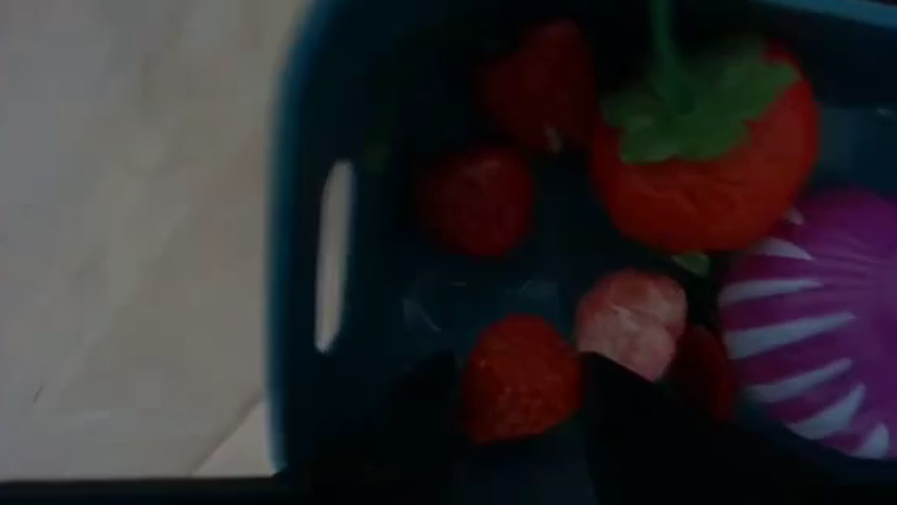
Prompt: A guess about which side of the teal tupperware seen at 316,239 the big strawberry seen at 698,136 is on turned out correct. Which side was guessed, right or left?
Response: right

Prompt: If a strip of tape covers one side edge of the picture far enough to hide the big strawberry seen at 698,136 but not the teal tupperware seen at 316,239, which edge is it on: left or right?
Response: right

